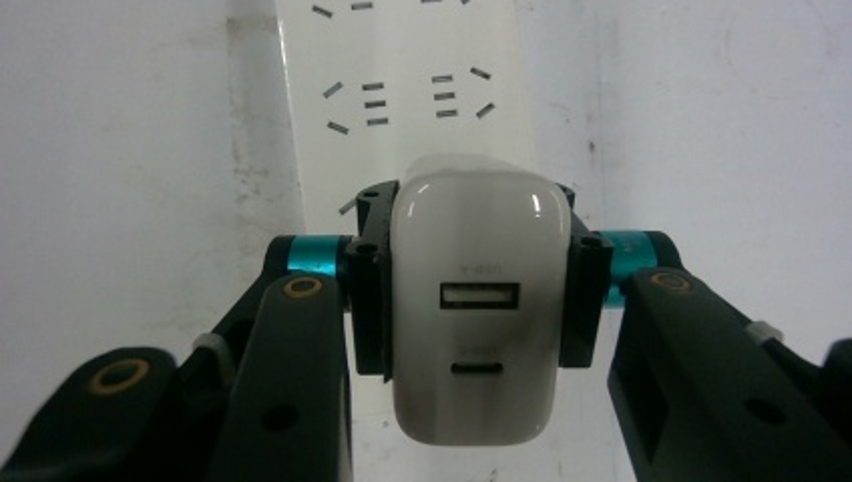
**Question:** Using the strip as the baseline, is the white charger closer to the camera or farther from it? Return JSON.
**Answer:** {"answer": "closer"}

**Question:** On screen, must the strip move down or up to reach the white charger? Return JSON.
**Answer:** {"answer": "down"}

**Question:** is the white charger more than 72 mm across
Return JSON.
**Answer:** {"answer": false}

